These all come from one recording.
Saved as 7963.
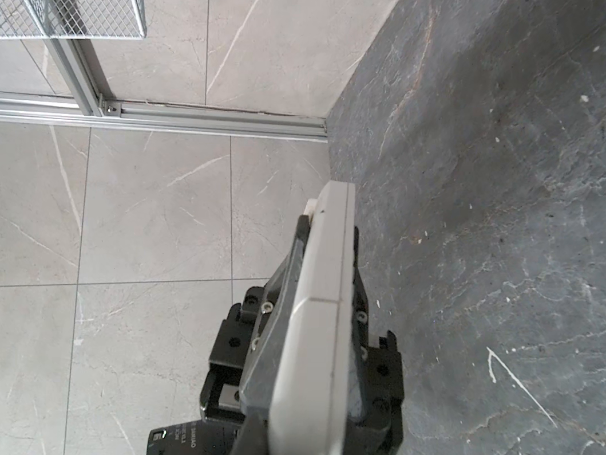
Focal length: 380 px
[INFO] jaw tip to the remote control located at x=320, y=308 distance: 3 cm
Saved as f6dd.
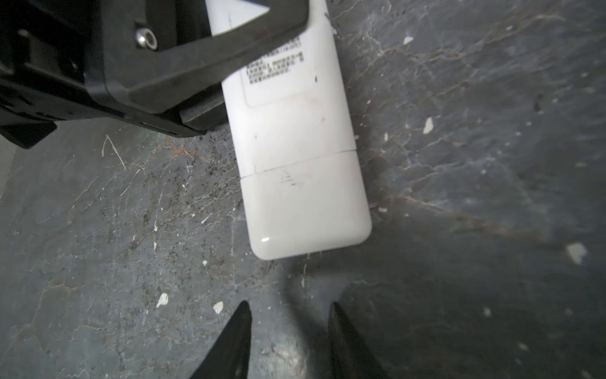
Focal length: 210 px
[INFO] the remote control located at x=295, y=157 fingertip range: 6 cm
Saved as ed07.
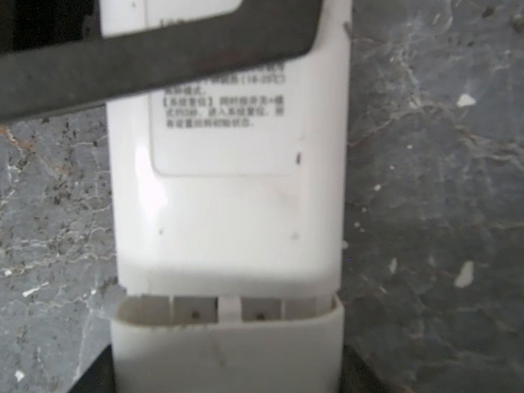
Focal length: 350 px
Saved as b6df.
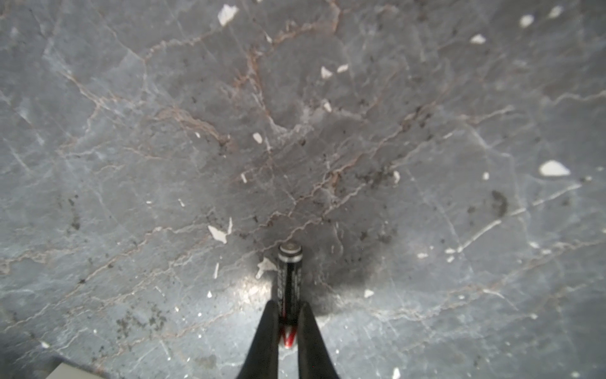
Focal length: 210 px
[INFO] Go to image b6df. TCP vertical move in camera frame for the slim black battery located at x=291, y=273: Up
